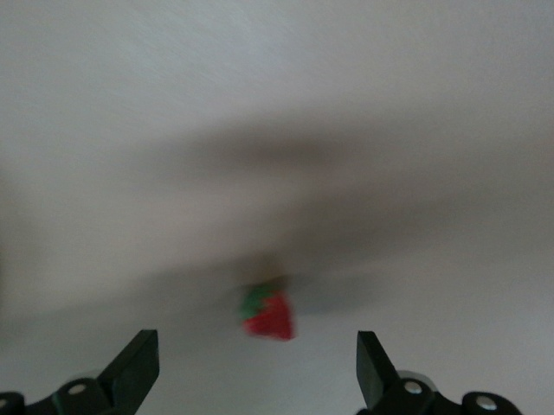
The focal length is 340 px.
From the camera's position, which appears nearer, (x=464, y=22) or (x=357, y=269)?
(x=464, y=22)

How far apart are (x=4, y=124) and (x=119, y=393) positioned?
0.520ft

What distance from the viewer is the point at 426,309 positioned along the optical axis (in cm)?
23.8

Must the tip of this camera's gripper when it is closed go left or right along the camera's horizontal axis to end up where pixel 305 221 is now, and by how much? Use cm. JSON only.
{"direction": "right", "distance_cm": 2.6}

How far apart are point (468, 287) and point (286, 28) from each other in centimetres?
20.7

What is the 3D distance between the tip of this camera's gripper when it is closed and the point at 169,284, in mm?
83

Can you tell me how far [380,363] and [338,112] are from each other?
0.429 feet

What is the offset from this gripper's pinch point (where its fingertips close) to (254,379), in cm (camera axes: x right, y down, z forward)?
(-0.9, 6.3, 8.4)

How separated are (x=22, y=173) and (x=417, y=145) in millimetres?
229

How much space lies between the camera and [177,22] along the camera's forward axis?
0.170 meters

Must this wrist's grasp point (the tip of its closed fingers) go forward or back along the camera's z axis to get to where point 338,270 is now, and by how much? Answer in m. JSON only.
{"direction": "forward", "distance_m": 0.058}

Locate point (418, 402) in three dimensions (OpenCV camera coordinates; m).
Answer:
(0.040, 0.056, 0.097)

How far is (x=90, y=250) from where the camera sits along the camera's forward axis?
0.677 feet

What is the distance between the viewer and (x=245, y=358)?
0.241 metres

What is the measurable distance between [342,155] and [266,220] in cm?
6.0

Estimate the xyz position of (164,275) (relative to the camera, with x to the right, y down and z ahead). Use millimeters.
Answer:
(-74, 41, 215)

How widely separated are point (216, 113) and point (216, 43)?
0.035m

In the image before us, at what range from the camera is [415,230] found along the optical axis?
217 millimetres

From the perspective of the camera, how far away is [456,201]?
212 mm

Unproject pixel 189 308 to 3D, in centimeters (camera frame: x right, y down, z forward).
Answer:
(-6.1, 6.5, 22.4)

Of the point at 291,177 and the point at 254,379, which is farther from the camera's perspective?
the point at 254,379

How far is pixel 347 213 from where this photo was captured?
0.210 meters

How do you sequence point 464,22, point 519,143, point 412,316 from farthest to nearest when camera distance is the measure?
point 412,316, point 519,143, point 464,22

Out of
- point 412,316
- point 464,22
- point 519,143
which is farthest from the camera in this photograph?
point 412,316

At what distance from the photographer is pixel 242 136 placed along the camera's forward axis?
7.50 inches

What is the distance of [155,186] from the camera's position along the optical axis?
19.6 centimetres

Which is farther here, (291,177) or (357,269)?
(357,269)
